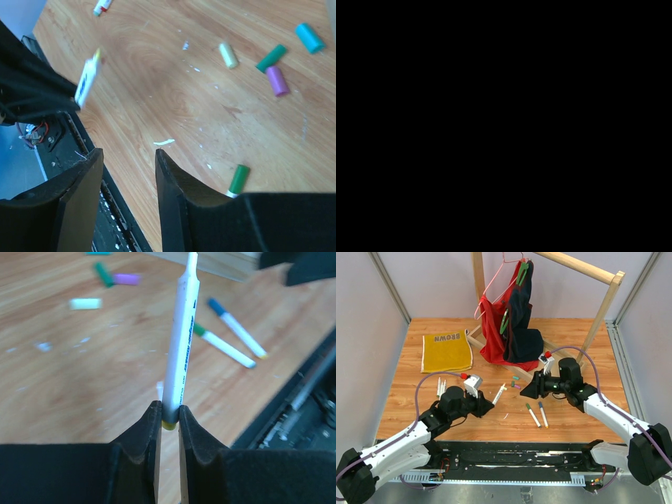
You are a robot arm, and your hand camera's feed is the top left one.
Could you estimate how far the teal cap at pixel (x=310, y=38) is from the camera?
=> 8.4 in
